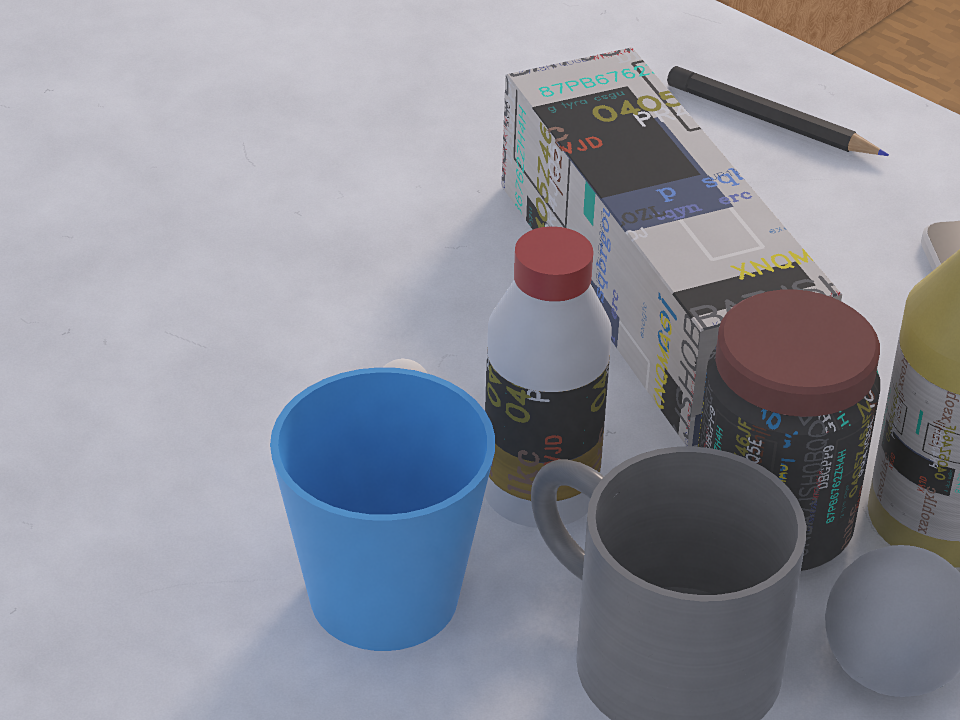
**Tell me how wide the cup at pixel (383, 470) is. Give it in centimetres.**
7.7 cm.

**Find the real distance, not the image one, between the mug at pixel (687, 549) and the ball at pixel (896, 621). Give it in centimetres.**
9.4 cm.

